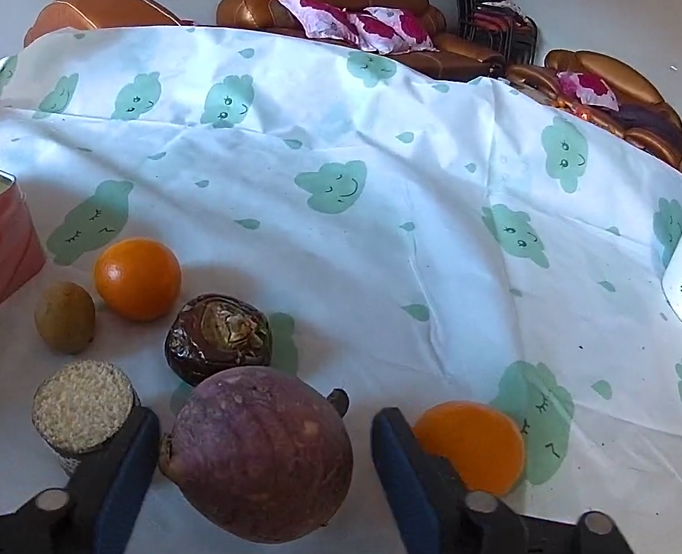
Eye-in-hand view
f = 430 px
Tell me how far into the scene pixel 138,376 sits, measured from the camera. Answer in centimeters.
14.4 cm.

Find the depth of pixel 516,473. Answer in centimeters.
11.9 cm.

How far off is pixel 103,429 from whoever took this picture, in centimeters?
9.8 cm.

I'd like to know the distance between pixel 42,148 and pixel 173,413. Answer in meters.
0.246 m.

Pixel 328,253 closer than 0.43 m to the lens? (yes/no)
Yes.

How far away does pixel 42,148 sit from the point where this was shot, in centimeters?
25.2 cm.

